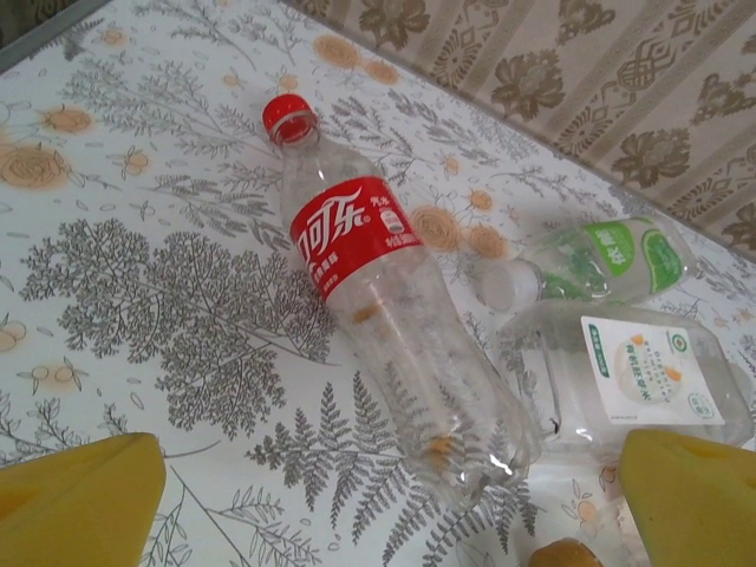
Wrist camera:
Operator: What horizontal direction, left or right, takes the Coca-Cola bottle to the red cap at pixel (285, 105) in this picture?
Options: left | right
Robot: left
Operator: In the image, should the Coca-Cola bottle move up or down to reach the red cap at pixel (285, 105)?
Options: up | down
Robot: up
